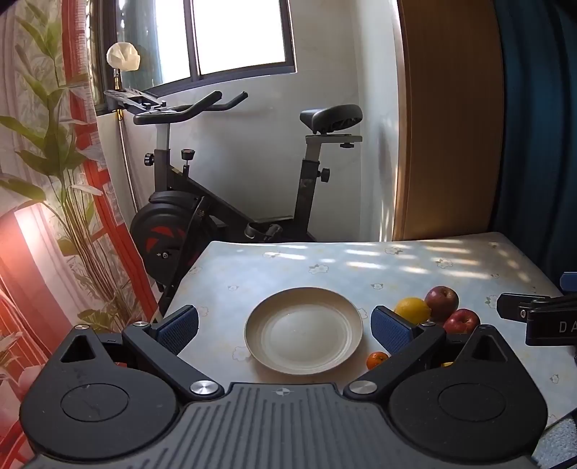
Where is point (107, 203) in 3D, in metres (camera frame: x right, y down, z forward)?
(-0.579, -0.125, 0.712)

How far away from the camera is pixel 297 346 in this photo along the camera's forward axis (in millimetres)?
424

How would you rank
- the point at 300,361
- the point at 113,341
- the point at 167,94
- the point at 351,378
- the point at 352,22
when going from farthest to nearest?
1. the point at 167,94
2. the point at 352,22
3. the point at 300,361
4. the point at 351,378
5. the point at 113,341

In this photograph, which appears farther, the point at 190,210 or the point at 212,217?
the point at 212,217

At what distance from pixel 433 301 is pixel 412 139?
0.40 metres

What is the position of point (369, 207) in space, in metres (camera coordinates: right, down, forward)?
(0.362, -0.155, 1.129)

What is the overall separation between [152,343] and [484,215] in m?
0.88

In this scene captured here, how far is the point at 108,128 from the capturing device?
3.333ft

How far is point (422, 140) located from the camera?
0.57 m

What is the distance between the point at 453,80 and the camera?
1.574ft

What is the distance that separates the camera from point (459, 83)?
480mm

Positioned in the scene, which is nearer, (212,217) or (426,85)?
(426,85)

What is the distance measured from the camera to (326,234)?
1424mm

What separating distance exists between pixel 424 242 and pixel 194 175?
1117mm

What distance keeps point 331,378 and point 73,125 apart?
0.88m

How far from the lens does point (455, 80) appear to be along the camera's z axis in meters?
0.48

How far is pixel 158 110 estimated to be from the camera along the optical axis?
84.3 cm

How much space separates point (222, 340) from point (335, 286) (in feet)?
0.84

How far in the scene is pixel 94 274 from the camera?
0.63 metres

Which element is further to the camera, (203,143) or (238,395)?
(203,143)

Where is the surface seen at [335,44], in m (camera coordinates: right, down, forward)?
(0.214, -0.882, 0.933)

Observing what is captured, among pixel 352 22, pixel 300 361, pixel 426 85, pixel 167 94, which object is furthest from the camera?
pixel 167 94

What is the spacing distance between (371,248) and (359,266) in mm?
87
